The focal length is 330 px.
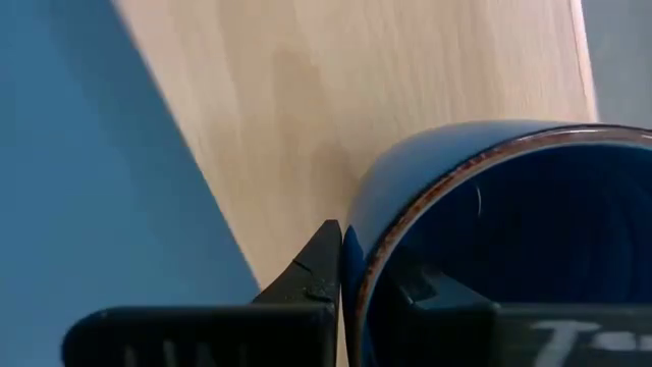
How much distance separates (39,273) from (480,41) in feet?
0.974

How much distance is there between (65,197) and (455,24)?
0.799 feet

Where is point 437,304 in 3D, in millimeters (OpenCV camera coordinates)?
(19, 21, 57)

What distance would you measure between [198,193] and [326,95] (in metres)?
0.108

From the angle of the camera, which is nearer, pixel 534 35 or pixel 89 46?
pixel 534 35

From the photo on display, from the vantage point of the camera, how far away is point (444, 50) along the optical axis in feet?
0.523

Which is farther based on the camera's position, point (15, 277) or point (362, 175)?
point (15, 277)

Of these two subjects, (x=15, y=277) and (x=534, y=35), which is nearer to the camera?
(x=534, y=35)

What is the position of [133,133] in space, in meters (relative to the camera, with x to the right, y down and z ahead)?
(-0.115, -0.031, 0.198)

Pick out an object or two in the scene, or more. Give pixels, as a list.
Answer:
- blue mug (479, 224)

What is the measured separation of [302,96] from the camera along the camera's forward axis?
159mm

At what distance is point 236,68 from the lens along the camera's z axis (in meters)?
0.153

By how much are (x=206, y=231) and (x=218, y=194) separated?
6.3 cm

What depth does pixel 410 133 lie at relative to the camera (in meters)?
0.169

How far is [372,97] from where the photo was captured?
162mm

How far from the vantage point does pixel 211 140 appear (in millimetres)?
160

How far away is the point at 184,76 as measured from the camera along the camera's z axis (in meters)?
0.151

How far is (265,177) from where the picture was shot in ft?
0.550
